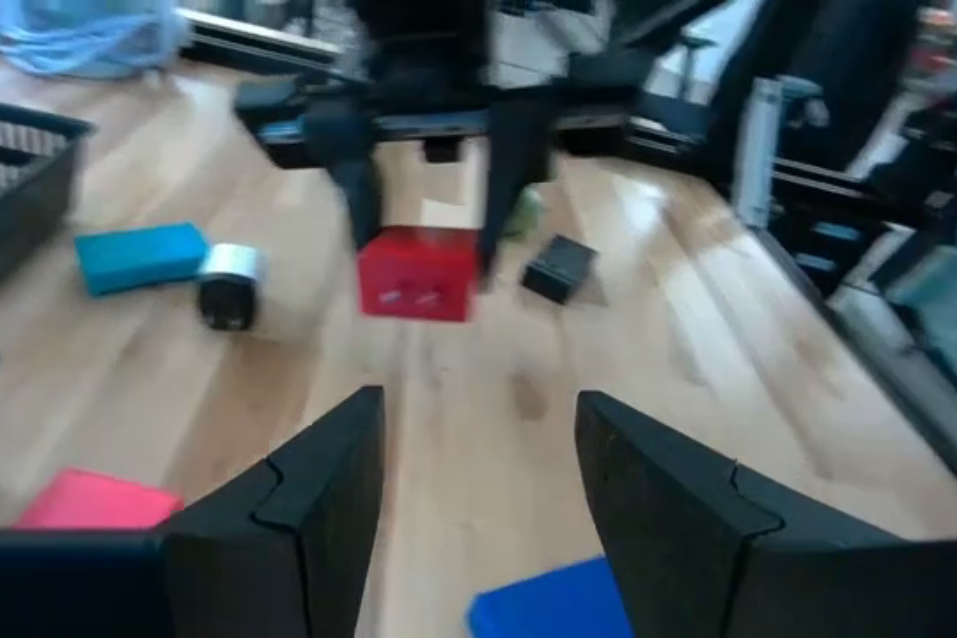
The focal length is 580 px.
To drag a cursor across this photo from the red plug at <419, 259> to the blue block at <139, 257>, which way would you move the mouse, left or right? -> left
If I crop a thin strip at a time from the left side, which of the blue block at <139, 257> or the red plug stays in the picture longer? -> the red plug
